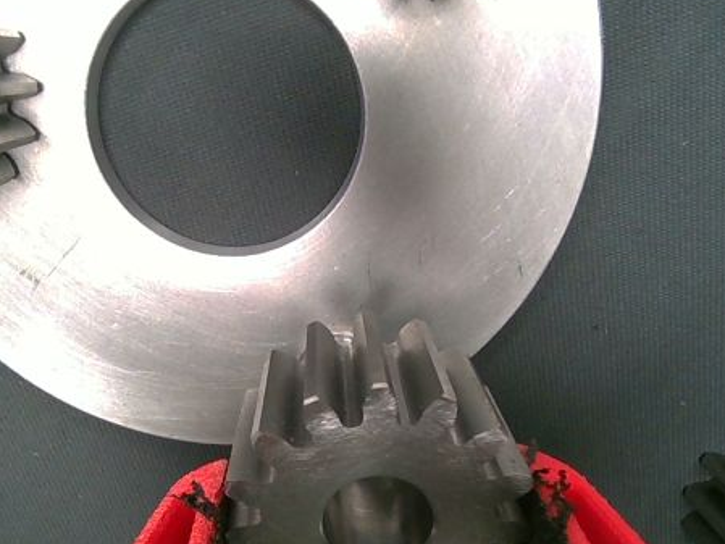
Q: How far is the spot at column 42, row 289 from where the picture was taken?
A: 11.8 cm
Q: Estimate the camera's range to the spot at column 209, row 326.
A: 12.4 cm
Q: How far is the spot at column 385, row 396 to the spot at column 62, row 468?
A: 10.3 cm
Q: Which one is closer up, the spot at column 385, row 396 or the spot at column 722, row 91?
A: The spot at column 385, row 396
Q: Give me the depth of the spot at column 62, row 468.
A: 13.9 cm
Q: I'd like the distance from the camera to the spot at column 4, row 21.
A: 10.3 cm
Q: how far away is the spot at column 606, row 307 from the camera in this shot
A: 14.1 cm
